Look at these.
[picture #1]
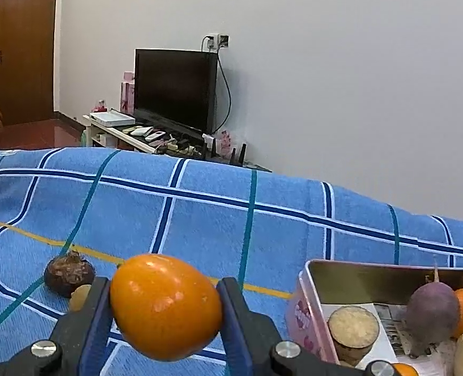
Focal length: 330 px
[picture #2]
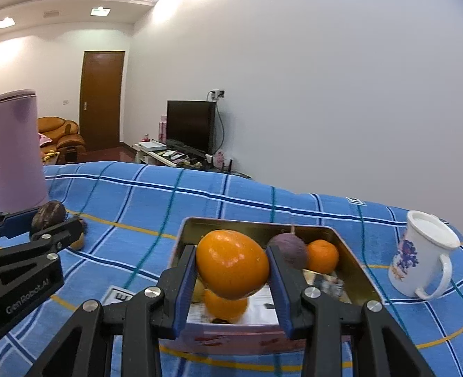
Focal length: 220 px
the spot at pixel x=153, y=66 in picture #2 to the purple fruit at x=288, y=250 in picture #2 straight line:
3.3 m.
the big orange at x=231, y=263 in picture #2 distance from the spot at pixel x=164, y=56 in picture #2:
3.1 m.
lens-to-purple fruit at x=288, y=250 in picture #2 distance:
0.2 m.
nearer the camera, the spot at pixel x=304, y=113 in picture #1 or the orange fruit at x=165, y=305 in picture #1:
The orange fruit at x=165, y=305 in picture #1.
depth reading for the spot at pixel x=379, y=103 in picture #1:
1.2 m.
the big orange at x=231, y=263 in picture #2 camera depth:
0.1 m.
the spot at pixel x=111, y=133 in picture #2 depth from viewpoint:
3.9 m.
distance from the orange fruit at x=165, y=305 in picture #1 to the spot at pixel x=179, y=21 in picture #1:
2.2 m.
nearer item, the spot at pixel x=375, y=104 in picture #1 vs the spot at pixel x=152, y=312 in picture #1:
The spot at pixel x=152, y=312 in picture #1.
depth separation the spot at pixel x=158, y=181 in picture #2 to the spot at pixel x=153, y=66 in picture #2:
2.3 m.
